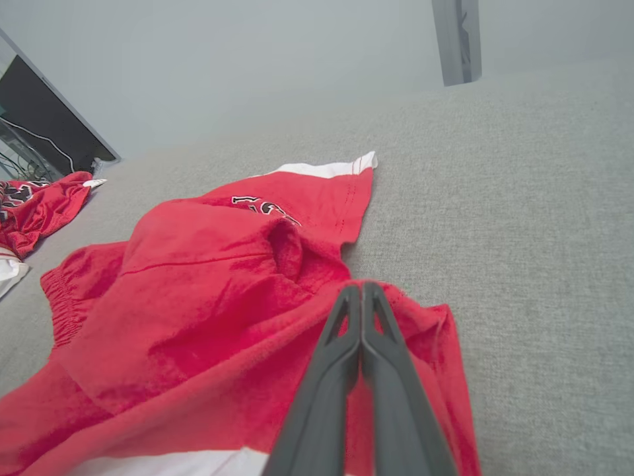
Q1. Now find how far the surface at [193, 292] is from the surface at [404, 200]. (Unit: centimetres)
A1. 13.6 centimetres

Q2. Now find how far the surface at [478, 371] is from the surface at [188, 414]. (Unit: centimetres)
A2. 11.9 centimetres

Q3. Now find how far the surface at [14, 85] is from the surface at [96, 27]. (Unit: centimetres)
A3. 80.0 centimetres

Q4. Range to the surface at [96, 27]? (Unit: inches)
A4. Depth: 29.9 inches.

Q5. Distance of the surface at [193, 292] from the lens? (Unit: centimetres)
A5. 15.4 centimetres or so.

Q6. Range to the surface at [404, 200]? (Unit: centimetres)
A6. Close to 21.1 centimetres.

